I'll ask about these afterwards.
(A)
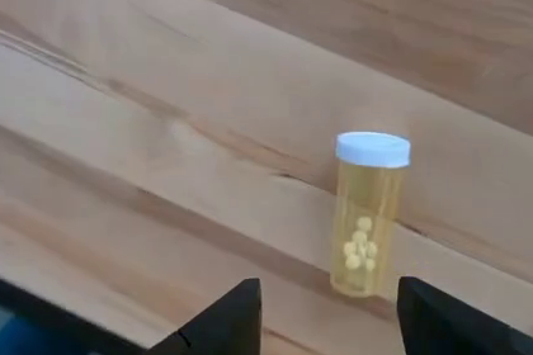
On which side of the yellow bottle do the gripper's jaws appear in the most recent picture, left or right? Left
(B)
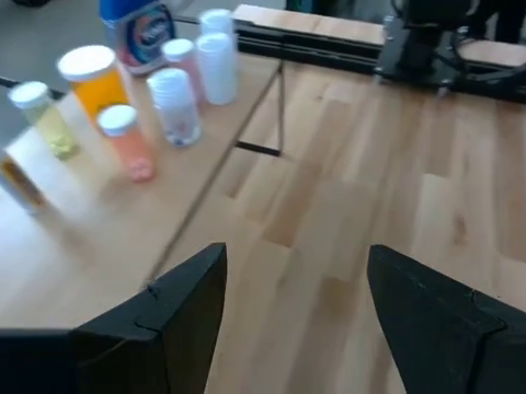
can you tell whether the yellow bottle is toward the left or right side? Left
